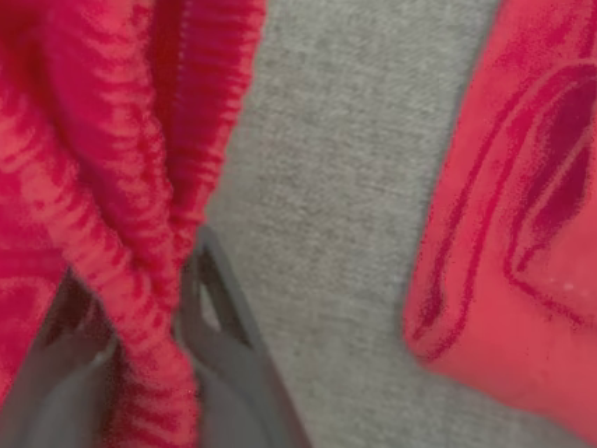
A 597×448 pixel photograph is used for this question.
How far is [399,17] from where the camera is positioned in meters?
0.115

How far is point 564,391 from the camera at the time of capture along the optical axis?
4.06 inches

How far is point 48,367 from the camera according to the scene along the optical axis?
2.82 inches

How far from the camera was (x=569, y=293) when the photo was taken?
10.0 centimetres

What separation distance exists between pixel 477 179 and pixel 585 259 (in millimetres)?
18

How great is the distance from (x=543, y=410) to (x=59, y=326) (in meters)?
0.069

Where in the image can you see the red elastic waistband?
[60, 2]

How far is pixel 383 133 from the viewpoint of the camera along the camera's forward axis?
0.112m

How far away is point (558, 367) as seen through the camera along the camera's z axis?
0.335 ft

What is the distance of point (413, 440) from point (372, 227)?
3.2cm

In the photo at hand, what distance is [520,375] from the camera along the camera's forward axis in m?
0.102

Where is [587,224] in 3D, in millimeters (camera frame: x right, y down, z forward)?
(37, 0, 99)

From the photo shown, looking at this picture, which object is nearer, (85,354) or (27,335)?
(85,354)

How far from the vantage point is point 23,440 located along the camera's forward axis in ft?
0.207

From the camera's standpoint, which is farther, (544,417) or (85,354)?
(544,417)

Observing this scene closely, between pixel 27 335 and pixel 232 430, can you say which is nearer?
pixel 232 430

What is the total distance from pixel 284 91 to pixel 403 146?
0.067 ft

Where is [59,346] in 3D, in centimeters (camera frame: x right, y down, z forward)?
(-2.7, 1.4, 7.4)
